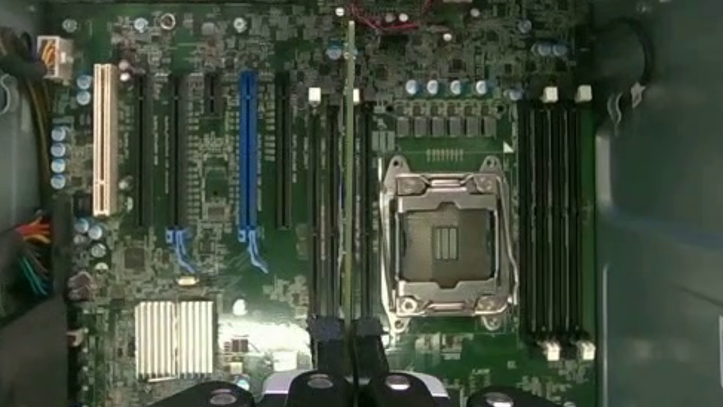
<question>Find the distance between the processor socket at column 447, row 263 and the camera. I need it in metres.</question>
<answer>About 0.342 metres</answer>
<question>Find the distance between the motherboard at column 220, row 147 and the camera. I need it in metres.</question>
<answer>About 0.343 metres</answer>
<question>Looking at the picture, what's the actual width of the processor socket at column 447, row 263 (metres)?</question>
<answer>About 0.077 metres</answer>
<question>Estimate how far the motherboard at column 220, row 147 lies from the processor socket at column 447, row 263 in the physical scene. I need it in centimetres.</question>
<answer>About 14.9 centimetres</answer>
